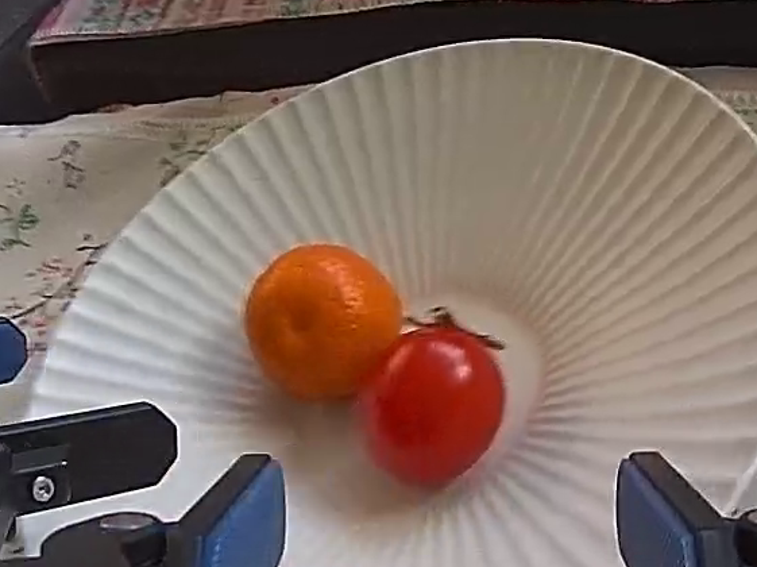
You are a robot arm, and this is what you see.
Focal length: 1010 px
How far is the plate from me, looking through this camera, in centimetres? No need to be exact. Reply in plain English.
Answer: Its depth is about 27 centimetres.
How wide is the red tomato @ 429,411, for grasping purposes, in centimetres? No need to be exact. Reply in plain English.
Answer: Somewhere near 3 centimetres.
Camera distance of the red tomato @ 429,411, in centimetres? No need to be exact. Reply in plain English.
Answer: Estimated at 24 centimetres.
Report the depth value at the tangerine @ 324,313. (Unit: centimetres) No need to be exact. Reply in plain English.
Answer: It's roughly 26 centimetres from the lens.
